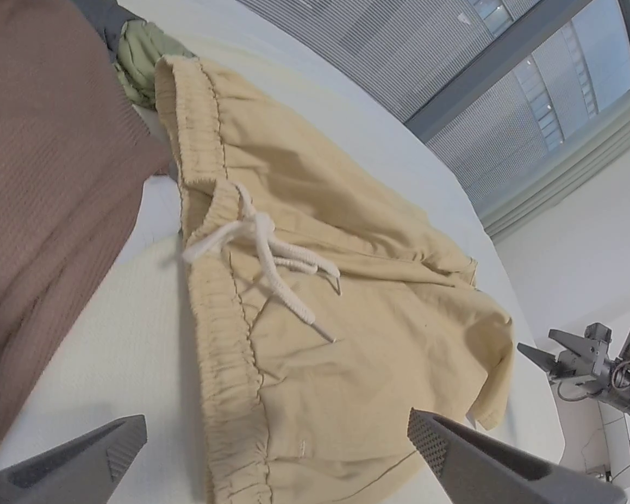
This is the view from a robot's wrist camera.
closer to camera: the spot at (446, 319) or the spot at (186, 131)? Answer in JSON.
=> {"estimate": "spot at (186, 131)"}
In terms of depth, which comes first from the camera: the spot at (339, 209) or the spot at (66, 117)? Answer in JSON.
=> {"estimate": "spot at (66, 117)"}
Please tell me the depth of the spot at (115, 58) as seen from the camera. (Unit: inches) Answer in JSON.
=> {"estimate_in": 7.0}
Range to the spot at (325, 250), in inches? Answer in JSON.
=> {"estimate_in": 8.6}
How far away does the spot at (289, 262) sit from the point where this was shot, in inches? Answer in JSON.
=> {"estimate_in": 7.5}
Distance from the spot at (115, 58) to the spot at (325, 250), in inches? Answer in JSON.
=> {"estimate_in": 9.6}
